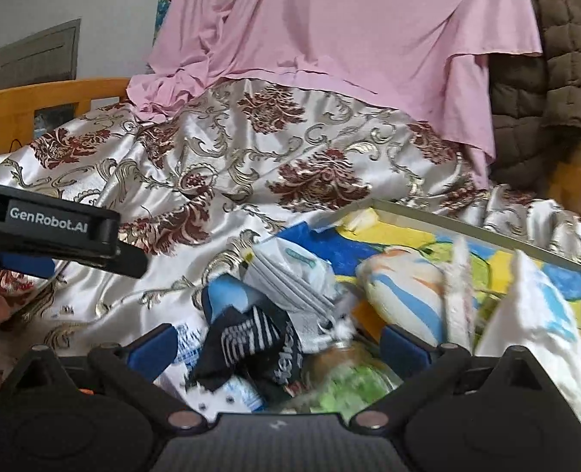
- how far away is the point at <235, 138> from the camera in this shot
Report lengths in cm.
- 56.7 centimeters
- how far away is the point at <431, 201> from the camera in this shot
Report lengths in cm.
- 53.4 centimeters
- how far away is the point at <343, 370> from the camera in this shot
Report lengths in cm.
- 17.7 centimeters
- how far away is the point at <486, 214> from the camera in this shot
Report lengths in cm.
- 49.3 centimeters
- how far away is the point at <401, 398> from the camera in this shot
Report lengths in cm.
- 6.2 centimeters
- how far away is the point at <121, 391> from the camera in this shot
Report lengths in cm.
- 6.2 centimeters
